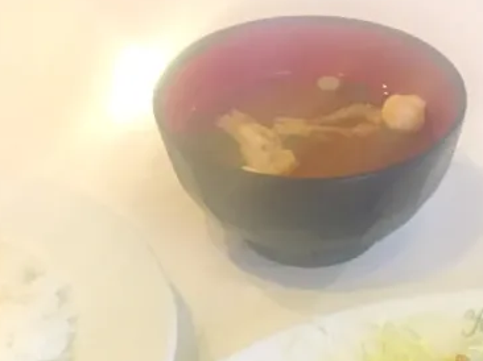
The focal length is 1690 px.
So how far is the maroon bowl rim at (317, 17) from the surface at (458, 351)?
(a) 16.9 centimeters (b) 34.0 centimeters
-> (a) 16.9 centimeters
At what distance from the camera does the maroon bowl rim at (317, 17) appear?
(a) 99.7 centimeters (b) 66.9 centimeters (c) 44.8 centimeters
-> (b) 66.9 centimeters
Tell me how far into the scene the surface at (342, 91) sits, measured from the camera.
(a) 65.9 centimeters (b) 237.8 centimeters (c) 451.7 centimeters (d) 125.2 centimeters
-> (a) 65.9 centimeters
